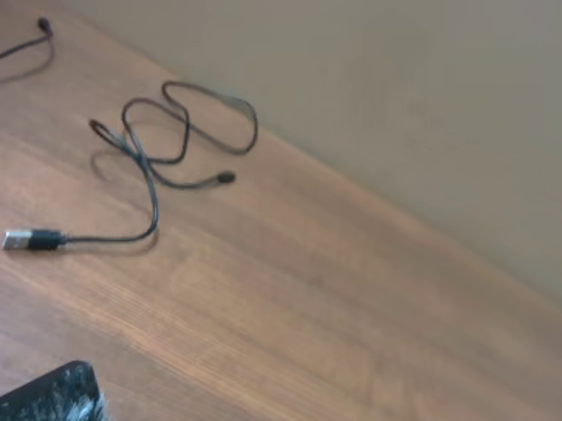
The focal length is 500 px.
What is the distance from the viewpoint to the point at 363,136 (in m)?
0.623

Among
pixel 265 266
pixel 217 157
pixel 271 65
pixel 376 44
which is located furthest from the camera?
pixel 271 65

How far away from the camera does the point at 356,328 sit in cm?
40.5

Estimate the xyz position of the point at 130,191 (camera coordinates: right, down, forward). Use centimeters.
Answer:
(-11.7, -1.5, 41.7)

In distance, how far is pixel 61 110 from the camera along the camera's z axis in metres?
0.463

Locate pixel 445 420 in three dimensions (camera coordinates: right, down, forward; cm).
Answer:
(12.4, 15.9, 36.4)

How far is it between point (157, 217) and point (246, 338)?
0.118 m

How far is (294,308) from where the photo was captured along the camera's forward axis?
0.391 meters

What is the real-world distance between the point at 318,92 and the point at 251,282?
0.305 meters

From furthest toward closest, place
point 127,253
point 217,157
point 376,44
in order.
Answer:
point 376,44
point 217,157
point 127,253

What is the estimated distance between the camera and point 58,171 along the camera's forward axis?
1.301 feet

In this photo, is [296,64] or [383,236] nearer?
[383,236]

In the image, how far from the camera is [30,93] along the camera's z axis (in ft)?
1.516

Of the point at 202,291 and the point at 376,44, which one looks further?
the point at 376,44

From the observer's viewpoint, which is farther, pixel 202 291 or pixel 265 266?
pixel 265 266

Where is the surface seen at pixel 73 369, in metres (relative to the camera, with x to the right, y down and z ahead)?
(-0.036, 0.028, 0.093)

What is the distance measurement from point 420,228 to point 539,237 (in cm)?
16.1

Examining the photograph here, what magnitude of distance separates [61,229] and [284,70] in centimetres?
35.4

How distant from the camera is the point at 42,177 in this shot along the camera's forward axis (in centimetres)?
38.4

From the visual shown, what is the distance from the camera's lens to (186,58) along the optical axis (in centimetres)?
63.8

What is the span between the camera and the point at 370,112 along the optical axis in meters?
0.607

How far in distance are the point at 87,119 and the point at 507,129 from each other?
0.453 m

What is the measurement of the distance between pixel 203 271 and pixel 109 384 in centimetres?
11.8
